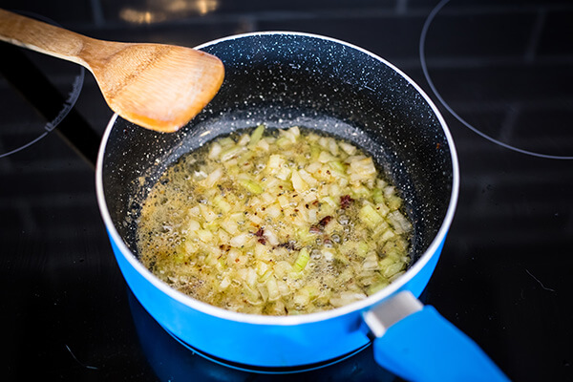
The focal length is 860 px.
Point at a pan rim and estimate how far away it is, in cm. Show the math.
Pixel: (302, 317)
Endpoints: (118, 248), (456, 191)
Size in pixels = sqrt((456 - 118)^2 + (248 - 191)^2) = 343 px
Real size ≈ 15.6 cm
Depth = focal length * real size / size in pixels = 860 * 15.6 / 343 = 39.1 cm
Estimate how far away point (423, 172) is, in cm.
50.6
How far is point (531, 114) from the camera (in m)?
0.552
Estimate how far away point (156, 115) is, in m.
0.471
